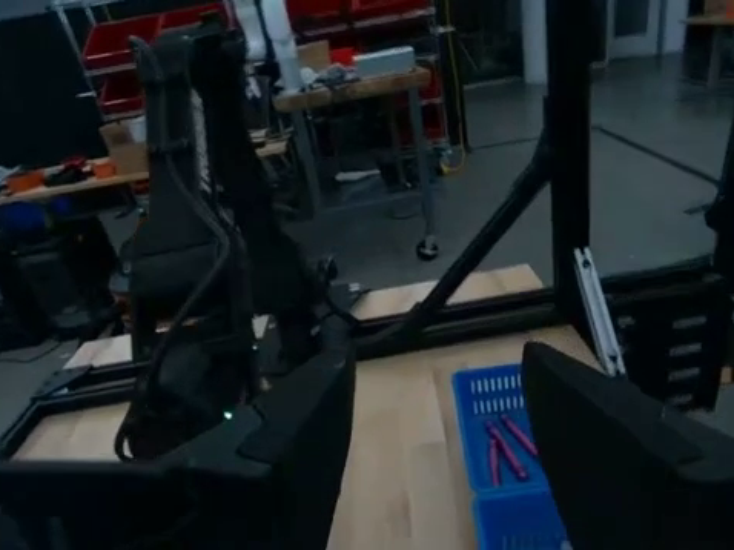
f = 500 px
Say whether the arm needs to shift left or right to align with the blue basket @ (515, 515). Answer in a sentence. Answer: Compared with the jaws, the blue basket @ (515, 515) is off to the right.
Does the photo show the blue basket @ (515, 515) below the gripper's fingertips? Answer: Yes.
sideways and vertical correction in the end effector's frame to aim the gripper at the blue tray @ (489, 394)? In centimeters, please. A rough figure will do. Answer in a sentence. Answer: The in-plane displacement from the gripper axis to the blue tray @ (489, 394) amounts to 9 cm to the right and 24 cm down.
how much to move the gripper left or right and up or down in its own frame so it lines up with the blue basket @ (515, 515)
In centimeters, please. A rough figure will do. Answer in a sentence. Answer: To line the gripper up with the blue basket @ (515, 515) in its own frame, it should move 8 cm to the right and 25 cm down.
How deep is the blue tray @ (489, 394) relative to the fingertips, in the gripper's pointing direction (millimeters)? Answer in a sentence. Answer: In the gripper's forward direction, the gap from the tips to the blue tray @ (489, 394) measures 358 mm.
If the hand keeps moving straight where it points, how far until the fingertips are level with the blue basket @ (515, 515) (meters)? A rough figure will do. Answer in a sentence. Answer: Along the tool axis, the blue basket @ (515, 515) sits beyond the tool tip by 0.20 m.
